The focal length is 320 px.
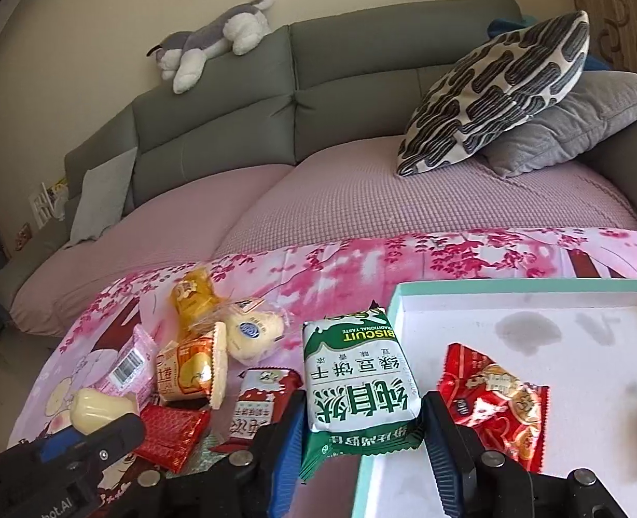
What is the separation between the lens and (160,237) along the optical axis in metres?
0.703

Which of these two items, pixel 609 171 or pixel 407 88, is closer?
pixel 609 171

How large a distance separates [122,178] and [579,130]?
1.479m

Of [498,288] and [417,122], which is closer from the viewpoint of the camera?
[498,288]

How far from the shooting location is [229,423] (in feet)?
0.710

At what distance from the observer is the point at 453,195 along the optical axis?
16.81 inches

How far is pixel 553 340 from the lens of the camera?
19.6 centimetres

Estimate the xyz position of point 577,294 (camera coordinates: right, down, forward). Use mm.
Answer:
(221, 21, 208)

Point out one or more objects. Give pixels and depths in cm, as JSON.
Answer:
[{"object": "pastry", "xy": [100, 407], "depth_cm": 13.5}, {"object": "red snack bag", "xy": [500, 410], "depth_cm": 13.8}, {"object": "teal-rimmed white tray", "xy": [539, 288], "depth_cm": 22.1}]

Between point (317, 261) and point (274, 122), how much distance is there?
2.482 feet

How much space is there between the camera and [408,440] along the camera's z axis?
99mm

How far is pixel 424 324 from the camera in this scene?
0.253 metres

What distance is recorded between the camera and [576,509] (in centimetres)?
3.6

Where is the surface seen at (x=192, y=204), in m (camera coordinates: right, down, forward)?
(-0.347, -0.159, 0.827)

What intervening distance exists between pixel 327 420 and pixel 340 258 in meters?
0.282

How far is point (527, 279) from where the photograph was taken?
0.733ft

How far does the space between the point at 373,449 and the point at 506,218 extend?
1.216ft

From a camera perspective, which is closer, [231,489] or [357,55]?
[231,489]
